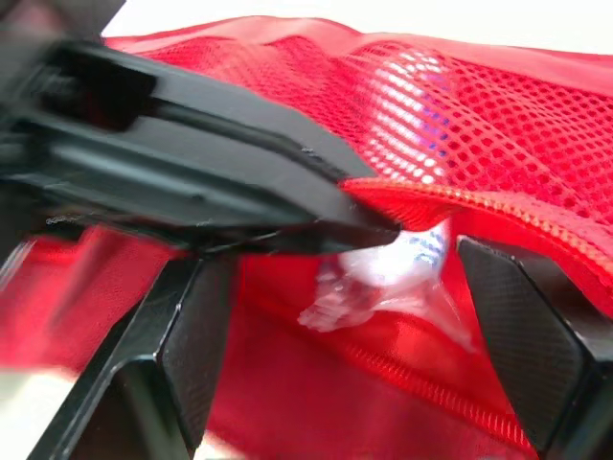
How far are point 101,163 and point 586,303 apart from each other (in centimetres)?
9.0

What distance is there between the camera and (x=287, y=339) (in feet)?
0.40

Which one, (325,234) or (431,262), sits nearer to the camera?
(325,234)

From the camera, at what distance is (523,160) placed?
11.3cm

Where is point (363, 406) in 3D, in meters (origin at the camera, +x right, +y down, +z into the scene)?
(0.016, 0.052, 0.111)

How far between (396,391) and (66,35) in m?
0.12

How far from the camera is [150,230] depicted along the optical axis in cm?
7.4

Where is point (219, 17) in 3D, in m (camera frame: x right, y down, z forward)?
(-0.051, -0.121, 0.210)

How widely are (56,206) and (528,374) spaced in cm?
9.4

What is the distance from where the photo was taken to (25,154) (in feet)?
0.22

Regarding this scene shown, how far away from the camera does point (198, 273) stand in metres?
0.07

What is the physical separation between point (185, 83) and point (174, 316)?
0.153ft

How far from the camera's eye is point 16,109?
6.6cm

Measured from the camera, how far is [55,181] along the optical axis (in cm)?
6.7

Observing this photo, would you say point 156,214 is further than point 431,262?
No

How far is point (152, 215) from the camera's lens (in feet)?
0.22

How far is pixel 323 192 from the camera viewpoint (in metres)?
0.07

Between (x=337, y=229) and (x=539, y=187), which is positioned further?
(x=539, y=187)

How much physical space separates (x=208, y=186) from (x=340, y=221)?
0.03 m

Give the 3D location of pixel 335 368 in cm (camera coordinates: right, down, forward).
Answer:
(0.8, 4.3, 11.7)
